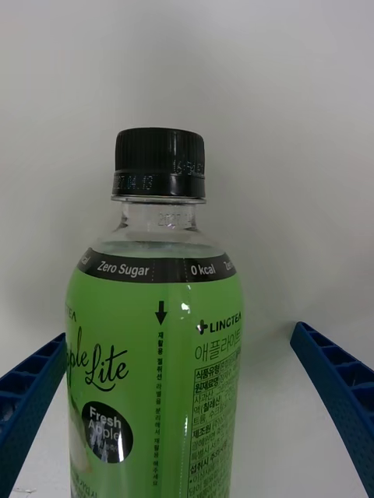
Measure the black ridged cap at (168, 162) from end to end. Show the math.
True size ≈ 2.9 cm
Edge pixels: (115, 162), (204, 163)
Size in the image = sqrt((204 - 115)^2 + (163 - 162)^2) = 89 px
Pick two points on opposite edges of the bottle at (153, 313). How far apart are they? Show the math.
True size ≈ 5.6 cm
Edge pixels: (66, 313), (241, 313)
Size in the image = 241 - 66 = 175 px
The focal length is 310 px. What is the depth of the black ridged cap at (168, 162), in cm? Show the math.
Depth = focal length * true size / size in the image = 310 * 2.9 / 89 = 10.1 cm
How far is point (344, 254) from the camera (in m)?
0.129
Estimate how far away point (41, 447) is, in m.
0.174
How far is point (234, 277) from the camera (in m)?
0.102
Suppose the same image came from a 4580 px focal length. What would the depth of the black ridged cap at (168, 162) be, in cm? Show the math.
Depth = focal length * true size / size in the image = 4580 * 2.9 / 89 = 149.2 cm
